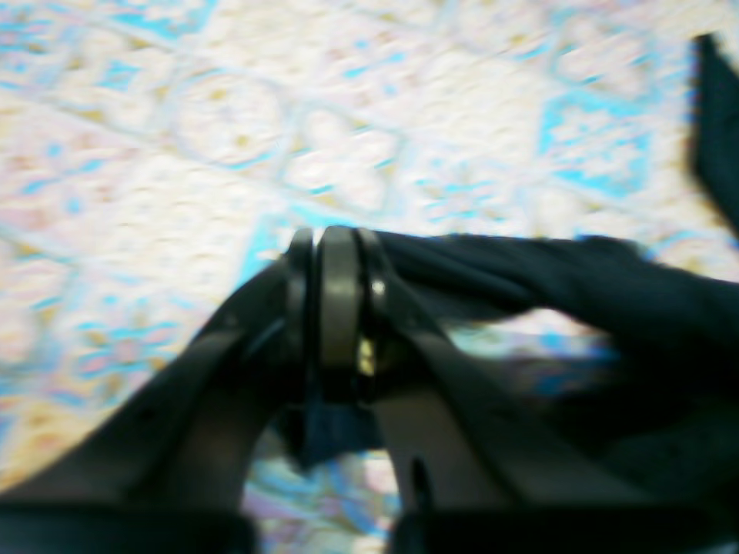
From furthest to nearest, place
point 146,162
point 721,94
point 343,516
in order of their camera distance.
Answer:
point 721,94
point 146,162
point 343,516

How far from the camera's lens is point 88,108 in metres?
0.29

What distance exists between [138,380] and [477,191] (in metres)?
0.26

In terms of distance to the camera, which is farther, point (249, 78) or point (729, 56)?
point (729, 56)

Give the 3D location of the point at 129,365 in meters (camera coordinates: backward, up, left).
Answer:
(-0.241, -0.054, 0.146)

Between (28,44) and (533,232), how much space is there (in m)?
0.40

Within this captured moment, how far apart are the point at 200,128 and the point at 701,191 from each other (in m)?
0.37

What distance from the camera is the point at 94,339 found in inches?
9.59

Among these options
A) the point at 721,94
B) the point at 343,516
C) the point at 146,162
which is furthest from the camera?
the point at 721,94

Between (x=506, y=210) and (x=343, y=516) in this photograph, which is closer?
(x=343, y=516)

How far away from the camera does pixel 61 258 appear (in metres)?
0.26

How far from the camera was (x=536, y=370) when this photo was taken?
25.7 centimetres

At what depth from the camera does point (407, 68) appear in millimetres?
332

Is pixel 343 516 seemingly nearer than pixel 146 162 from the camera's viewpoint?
Yes

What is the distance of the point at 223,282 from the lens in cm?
26.3

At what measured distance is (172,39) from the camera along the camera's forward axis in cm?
31.5

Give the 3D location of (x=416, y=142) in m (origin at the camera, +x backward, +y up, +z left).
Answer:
(-0.312, 0.098, -0.034)

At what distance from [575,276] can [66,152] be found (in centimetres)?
34.9

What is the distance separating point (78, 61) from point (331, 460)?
33.9 cm

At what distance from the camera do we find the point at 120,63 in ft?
0.99

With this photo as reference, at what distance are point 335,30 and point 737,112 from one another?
32.5 cm

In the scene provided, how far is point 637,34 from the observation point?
0.37m

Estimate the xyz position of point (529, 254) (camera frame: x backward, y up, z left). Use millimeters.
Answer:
(-272, 14, -99)
